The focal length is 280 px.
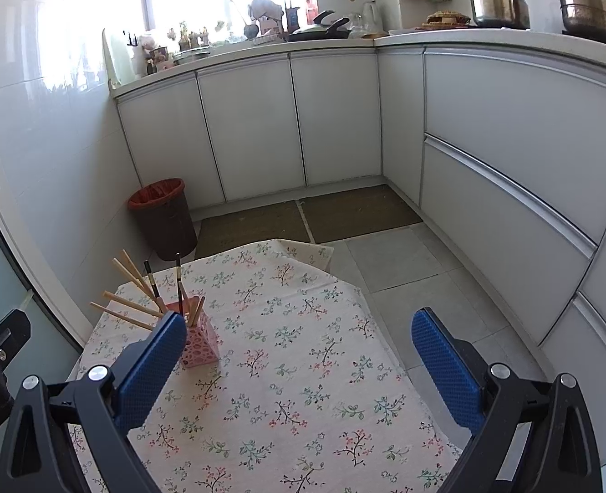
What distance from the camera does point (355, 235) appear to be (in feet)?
3.690

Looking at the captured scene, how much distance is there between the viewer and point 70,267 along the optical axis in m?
0.614

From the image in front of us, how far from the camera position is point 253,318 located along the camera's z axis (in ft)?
1.704

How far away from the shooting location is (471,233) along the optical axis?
77.1 centimetres

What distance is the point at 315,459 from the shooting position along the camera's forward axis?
11.71 inches

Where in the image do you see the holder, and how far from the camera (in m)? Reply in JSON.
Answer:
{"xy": [200, 342], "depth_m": 0.411}

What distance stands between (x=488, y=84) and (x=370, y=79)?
69.5 cm

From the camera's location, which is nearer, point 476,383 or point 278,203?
point 476,383

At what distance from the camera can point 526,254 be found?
535mm

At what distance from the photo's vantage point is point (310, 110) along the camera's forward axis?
113.4 cm

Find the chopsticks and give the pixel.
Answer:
[131,303]

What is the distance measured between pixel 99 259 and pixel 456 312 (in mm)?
1174

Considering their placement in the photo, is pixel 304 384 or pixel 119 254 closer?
pixel 304 384

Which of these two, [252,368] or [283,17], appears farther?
[283,17]

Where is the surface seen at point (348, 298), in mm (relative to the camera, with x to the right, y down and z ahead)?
(88, 100, 533)

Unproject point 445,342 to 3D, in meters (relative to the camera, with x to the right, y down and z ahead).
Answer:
(0.050, 0.034, 0.085)

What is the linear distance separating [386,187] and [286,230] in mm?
602

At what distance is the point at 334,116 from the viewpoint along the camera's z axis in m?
1.165

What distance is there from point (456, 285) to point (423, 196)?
1.248 feet
